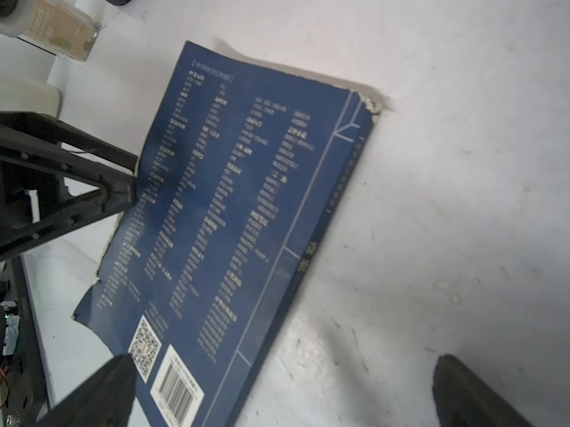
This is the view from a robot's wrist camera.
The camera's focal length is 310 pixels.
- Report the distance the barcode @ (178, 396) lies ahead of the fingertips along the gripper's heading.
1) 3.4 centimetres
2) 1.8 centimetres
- 1) 3.4 centimetres
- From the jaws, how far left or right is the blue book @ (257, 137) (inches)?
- 0.6 inches left
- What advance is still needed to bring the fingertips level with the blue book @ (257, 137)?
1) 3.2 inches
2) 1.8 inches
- 1) 3.2 inches
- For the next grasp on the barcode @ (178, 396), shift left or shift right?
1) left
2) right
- 1) left
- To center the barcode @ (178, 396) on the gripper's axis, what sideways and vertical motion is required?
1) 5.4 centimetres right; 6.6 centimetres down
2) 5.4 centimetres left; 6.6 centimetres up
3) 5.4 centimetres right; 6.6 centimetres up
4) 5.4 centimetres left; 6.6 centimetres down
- 4) 5.4 centimetres left; 6.6 centimetres down
